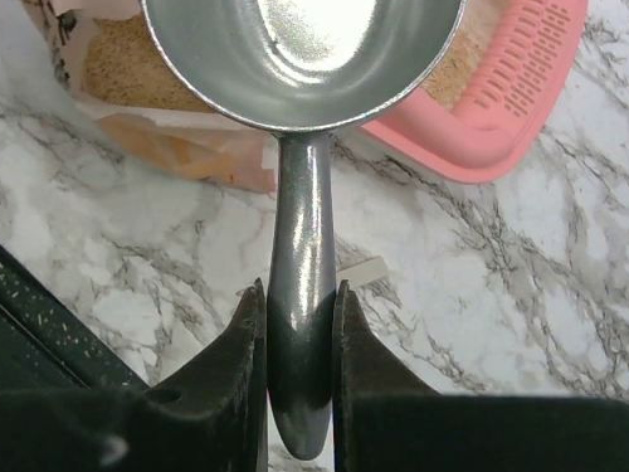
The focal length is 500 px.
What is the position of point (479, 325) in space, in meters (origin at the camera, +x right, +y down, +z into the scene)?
(0.169, 0.091, 0.499)

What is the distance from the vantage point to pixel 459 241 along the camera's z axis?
0.501m

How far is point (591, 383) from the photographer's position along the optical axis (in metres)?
0.526

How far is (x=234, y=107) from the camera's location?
126 millimetres

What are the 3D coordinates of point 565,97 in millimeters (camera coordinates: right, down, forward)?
(285, -157, 548)

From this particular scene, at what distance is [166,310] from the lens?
0.427m

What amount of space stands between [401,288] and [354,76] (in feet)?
1.183

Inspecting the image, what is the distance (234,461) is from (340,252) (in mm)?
385

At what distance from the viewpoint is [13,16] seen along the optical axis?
16.32 inches

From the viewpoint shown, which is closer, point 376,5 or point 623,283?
point 376,5

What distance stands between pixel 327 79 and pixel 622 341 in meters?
0.549

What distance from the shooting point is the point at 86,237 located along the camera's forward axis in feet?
1.365

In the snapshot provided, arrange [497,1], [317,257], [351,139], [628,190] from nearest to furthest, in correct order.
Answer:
[317,257], [351,139], [497,1], [628,190]

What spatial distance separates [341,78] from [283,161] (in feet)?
0.109

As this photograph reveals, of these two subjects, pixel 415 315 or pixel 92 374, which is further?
pixel 415 315

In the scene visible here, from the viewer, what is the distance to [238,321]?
0.114 metres

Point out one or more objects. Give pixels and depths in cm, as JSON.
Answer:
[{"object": "scoop bowl", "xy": [305, 3], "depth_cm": 14.7}, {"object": "bag", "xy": [123, 59], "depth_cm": 23.1}]

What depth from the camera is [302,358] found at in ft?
0.412
